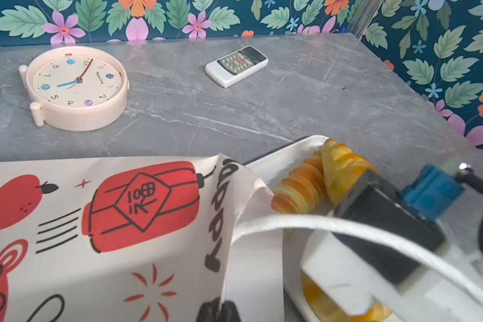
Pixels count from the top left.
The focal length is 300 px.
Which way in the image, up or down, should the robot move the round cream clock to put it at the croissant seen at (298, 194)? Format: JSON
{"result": "down"}
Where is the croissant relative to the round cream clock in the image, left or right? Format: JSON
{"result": "right"}
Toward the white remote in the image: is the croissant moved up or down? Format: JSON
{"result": "up"}
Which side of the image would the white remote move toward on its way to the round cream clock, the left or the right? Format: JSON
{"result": "left"}
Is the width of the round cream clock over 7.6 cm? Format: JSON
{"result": true}
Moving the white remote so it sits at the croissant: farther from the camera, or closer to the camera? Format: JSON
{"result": "closer"}
